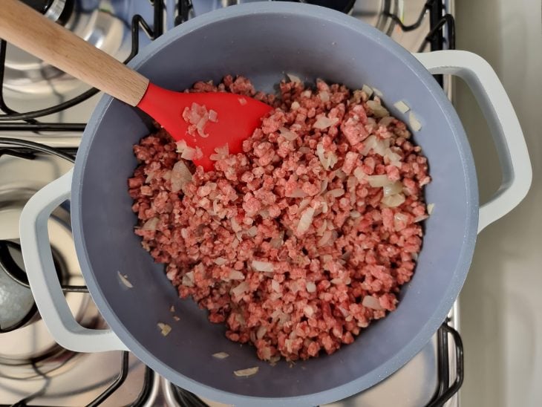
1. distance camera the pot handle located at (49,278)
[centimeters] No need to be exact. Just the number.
42
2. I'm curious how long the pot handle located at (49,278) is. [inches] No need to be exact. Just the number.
4
